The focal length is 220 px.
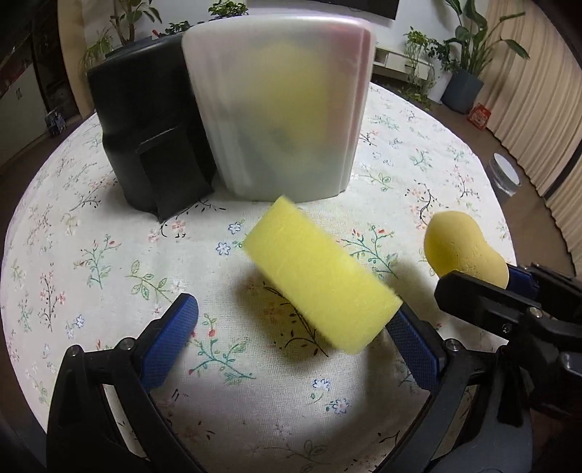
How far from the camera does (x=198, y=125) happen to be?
0.12m

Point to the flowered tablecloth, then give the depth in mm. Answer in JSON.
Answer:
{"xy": [418, 175], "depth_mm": 194}

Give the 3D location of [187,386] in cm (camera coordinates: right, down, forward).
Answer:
(-5.3, 7.9, 8.7)

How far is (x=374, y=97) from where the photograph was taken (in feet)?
1.00

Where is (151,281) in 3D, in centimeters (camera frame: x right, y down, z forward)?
(-8.5, 3.0, 11.7)

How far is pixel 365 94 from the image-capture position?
0.351 ft

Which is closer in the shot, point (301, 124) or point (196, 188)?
point (301, 124)

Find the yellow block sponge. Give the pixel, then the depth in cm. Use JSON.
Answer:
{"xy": [320, 277], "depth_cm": 6.9}

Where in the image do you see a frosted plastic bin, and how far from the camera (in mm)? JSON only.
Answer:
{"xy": [280, 109], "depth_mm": 104}

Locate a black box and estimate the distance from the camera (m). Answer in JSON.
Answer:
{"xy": [146, 135], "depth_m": 0.103}

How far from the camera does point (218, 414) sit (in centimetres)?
8.0

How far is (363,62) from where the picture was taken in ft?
0.29

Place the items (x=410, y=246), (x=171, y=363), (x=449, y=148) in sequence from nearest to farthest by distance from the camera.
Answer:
(x=171, y=363) → (x=410, y=246) → (x=449, y=148)

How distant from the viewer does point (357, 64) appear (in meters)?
0.09

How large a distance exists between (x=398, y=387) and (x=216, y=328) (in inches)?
4.17

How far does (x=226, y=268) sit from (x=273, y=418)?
0.290ft

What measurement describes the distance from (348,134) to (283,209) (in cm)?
7.6

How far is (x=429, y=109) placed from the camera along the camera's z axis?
155.5 centimetres

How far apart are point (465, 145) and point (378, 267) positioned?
29.1 centimetres

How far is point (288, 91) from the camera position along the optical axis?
0.314ft

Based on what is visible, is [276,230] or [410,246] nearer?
[276,230]
